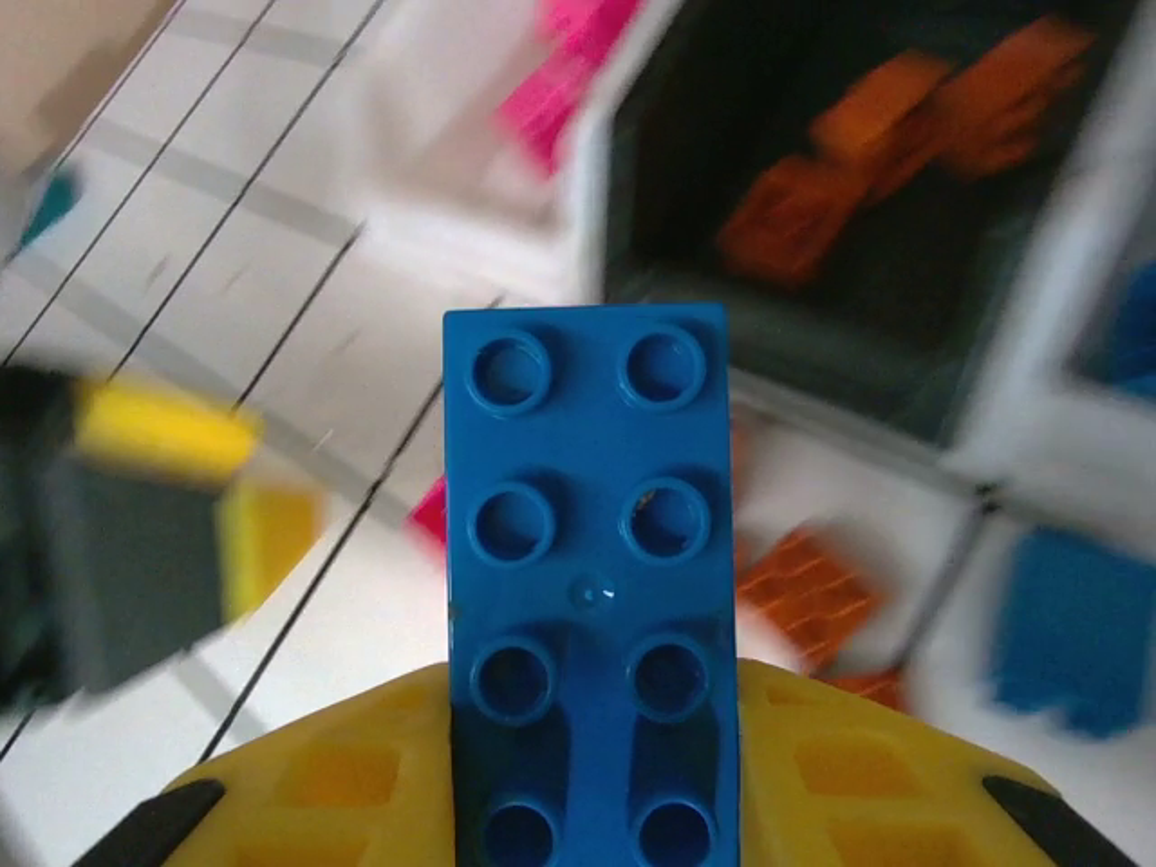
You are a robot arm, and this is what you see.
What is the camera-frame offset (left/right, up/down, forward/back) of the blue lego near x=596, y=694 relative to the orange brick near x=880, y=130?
0.095 m left, 0.126 m down and 0.148 m back.
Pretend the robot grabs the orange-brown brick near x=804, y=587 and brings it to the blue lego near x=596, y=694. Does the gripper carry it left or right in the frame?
Left.
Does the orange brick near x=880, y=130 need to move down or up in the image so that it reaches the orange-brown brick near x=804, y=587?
Down.
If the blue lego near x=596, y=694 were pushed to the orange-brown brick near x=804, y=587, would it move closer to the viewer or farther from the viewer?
Farther.
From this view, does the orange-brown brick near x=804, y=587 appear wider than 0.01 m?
Yes.
